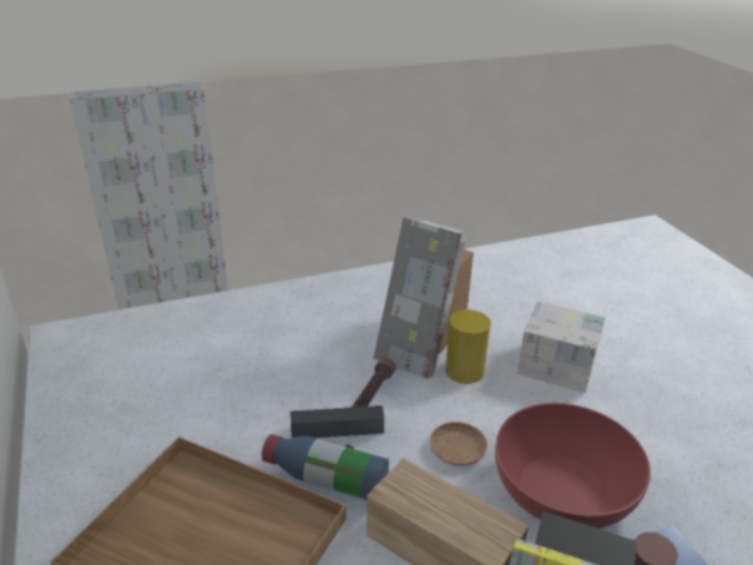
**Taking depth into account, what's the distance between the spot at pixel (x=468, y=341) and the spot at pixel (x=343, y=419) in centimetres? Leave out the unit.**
18

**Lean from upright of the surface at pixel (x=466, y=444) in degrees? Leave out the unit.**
90

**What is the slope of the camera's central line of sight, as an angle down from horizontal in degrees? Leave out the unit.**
32

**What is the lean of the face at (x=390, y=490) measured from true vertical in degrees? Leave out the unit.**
90

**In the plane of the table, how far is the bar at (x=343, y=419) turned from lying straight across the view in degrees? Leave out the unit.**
6

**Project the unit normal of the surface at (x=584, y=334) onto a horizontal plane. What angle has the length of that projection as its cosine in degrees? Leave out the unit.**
90

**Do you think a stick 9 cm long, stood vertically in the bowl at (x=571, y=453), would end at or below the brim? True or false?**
False

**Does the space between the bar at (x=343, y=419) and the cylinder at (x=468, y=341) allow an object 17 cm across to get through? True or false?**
False

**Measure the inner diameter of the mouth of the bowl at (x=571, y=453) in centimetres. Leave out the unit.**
15

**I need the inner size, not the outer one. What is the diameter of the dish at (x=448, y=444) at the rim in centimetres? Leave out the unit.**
6

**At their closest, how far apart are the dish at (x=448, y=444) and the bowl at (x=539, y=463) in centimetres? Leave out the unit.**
2

